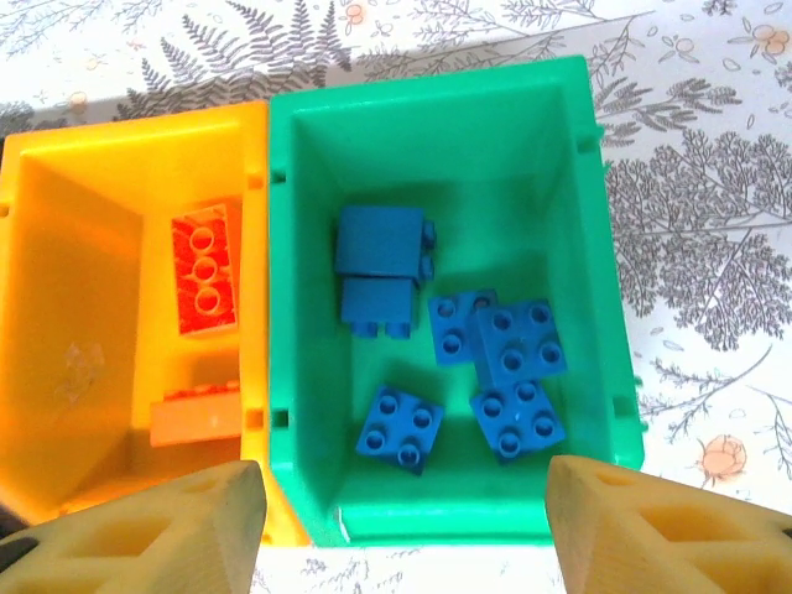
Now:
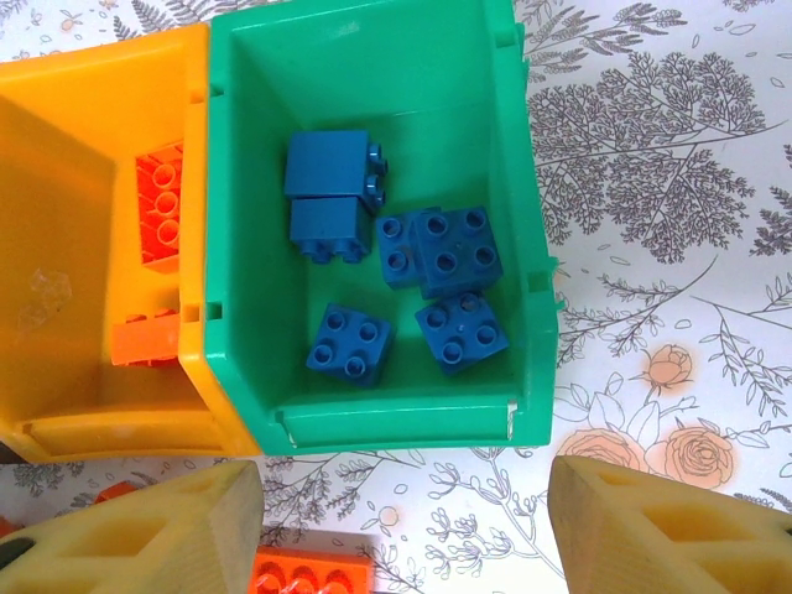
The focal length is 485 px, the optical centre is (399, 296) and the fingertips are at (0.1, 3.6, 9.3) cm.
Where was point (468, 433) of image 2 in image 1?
[529, 534]
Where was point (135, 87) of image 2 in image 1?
[181, 157]
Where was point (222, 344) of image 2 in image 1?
[288, 454]
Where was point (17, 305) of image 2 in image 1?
[53, 382]
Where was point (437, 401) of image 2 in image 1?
[498, 502]
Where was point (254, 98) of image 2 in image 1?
[309, 178]
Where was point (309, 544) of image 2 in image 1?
out of view
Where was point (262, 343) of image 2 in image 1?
[321, 439]
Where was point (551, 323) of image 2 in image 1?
[638, 449]
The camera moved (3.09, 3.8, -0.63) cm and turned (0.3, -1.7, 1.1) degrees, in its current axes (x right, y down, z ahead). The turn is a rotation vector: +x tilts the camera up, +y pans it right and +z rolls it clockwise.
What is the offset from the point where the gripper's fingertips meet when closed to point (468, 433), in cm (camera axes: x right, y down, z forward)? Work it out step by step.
Match in image 1: (529, 534)
Lens distortion: small
Without the rotation = (529, 534) rotated by (-0.3, 1.7, -1.1) degrees = (550, 537)
Parallax in y = 537 − 433 = 104 px
Pixels from centre = 537 − 296 = 241 px
Depth = (focal length × move down − pixels from centre × move ahead) / parallax = (485 × 3.8 − 241 × (-0.63)) / 104 = (1843 − (-151.83)) / 104 = 1994.83 / 104 = 19.2 cm
Right of the camera = (x − centre x) × depth / focal length = (468 − 399) × 19.2 / 485 = 2.7 cm
Down from the camera = (y − centre y) × depth / focal length = (433 − 296) × 19.2 / 485 = 5.4 cm
From the fingertips = (right, down, depth) − fingertips = (2.7, 5.4, 19.2) − (0.1, 3.6, 9.3) = (2.6, 1.8, 9.9) cm
Would closing now pinch that exact spot? no
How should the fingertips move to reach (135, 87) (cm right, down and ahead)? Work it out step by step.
Match in image 1: (181, 157)
Lens distortion: small
Without the rotation = (181, 157) rotated by (-0.3, 1.7, -1.1) degrees = (196, 166)
Parallax in y = 166 − 87 = 79 px
Pixels from centre = 166 − 296 = -130 px
Depth = (focal length × move down − pixels from centre × move ahead) / parallax = (485 × 3.8 − (-130) × (-0.63)) / 79 = (1843 − 81.9) / 79 = 1761.1 / 79 = 22.3 cm
Right of the camera ≈ -12.3 cm
Down from the camera ≈ -9.8 cm
From the fingertips = (right, down, depth) − fingertips = (-12.3, -9.8, 22.3) − (0.1, 3.6, 9.3) = (-12.4, -13.4, 13.0) cm
Would closing now pinch that exact spot? no
